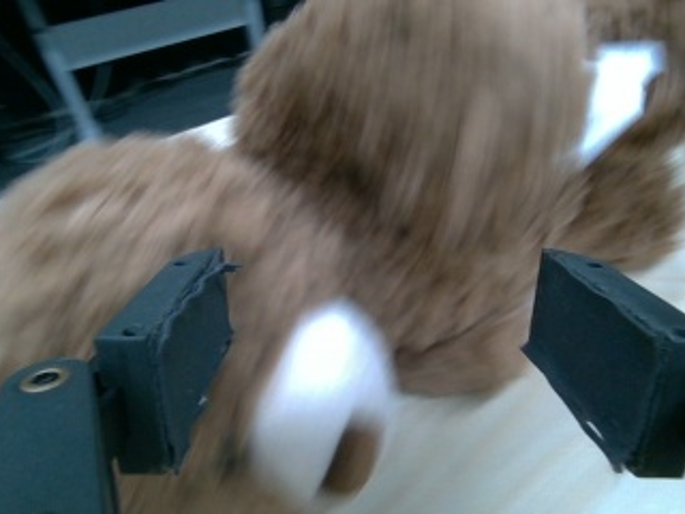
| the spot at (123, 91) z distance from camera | 2.06 m. |
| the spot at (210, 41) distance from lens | 2.22 m. |
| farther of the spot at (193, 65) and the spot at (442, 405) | The spot at (193, 65). |
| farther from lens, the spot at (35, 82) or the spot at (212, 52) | The spot at (212, 52). |
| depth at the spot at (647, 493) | 0.17 m. |
